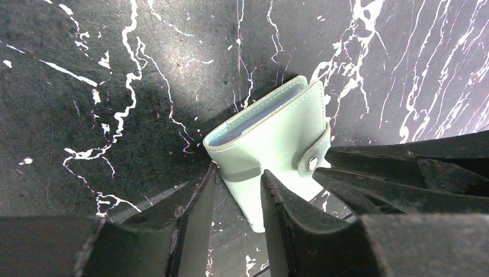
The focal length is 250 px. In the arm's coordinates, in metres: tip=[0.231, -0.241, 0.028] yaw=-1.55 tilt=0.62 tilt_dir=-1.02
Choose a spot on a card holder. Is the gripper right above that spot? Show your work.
Card holder: pixel (274, 137)
Where the gripper would land: (236, 170)
Offset right in the picture: about 0.020 m
Offset up in the picture: about 0.021 m
Picture right, in the arm's axes = (cos(yaw), sin(yaw)) = (cos(-1.55), sin(-1.55)) = (0.021, -1.000)
Picture up, in the arm's axes = (-sin(yaw), cos(yaw)) = (1.000, 0.021)
Move = offset right * picture right + offset up * picture up = 0.020 * (0.021, -1.000) + 0.021 * (1.000, 0.021) = (0.021, -0.020) m
Goal = tip + move = (0.231, -0.241) + (0.021, -0.020) = (0.252, -0.261) m
Distance to move = sqrt(0.021^2 + (-0.020)^2) = 0.029 m
Lined up (within 0.02 m)? 0.029 >= 0.02, so no
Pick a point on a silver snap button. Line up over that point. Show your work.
Silver snap button: pixel (313, 161)
Where the gripper would land: (236, 170)
Offset right in the picture: about 0.052 m
Offset up in the picture: about -0.007 m (as if seen from straight overhead; perspective puts the point's pixel above the landing spot)
Picture right, in the arm's axes = (cos(yaw), sin(yaw)) = (cos(-1.55), sin(-1.55)) = (0.021, -1.000)
Picture up, in the arm's axes = (-sin(yaw), cos(yaw)) = (1.000, 0.021)
Move = offset right * picture right + offset up * picture up = 0.052 * (0.021, -1.000) + (-0.007) * (1.000, 0.021) = (-0.006, -0.052) m
Goal = tip + move = (0.231, -0.241) + (-0.006, -0.052) = (0.225, -0.293) m
Distance to move = sqrt((-0.006)^2 + (-0.052)^2) = 0.052 m
Lined up already (within 0.02 m)? 0.052 >= 0.02, so no
